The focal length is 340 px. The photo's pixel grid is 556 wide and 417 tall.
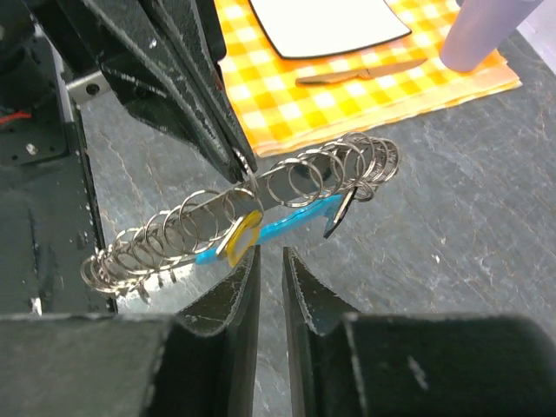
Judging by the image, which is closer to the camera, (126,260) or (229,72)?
(126,260)

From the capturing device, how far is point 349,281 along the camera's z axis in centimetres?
37.5

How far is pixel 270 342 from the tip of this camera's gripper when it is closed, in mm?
225

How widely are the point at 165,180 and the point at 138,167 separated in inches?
1.48

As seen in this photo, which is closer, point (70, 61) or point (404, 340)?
point (404, 340)

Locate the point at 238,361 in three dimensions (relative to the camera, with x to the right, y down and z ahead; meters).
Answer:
(-0.007, 0.029, 0.065)

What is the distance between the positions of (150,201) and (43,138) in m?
0.152

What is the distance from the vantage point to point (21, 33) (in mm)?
340

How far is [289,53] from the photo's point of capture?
47.4 centimetres

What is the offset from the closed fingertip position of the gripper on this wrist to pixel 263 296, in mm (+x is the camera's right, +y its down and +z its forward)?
(-12, 72, 211)

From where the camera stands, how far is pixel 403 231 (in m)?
0.405

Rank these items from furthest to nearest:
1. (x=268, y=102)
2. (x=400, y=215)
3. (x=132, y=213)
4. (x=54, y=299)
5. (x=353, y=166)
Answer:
1. (x=268, y=102)
2. (x=400, y=215)
3. (x=132, y=213)
4. (x=54, y=299)
5. (x=353, y=166)

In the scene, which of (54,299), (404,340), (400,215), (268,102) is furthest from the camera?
(268,102)

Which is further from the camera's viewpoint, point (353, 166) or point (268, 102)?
point (268, 102)

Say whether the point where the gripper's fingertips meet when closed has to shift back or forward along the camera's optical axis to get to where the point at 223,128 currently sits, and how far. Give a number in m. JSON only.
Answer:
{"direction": "back", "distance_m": 0.027}

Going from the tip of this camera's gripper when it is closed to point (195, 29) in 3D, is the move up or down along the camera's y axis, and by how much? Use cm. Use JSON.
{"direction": "up", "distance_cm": 8.3}

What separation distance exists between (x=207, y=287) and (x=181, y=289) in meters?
0.027

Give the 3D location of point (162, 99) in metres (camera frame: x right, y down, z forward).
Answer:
(-0.051, -0.050, 0.152)

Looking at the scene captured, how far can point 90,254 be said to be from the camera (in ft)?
1.179

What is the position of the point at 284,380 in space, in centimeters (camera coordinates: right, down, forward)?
(0.8, 16.7, 33.0)

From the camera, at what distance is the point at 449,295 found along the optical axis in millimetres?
379

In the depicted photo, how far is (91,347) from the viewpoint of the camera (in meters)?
0.032

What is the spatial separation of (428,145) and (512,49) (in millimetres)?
269

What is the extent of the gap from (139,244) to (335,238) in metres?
0.278

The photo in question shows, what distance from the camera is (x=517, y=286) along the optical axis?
391 mm

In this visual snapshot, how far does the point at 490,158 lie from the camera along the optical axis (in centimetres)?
46.0

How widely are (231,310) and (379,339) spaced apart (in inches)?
2.19
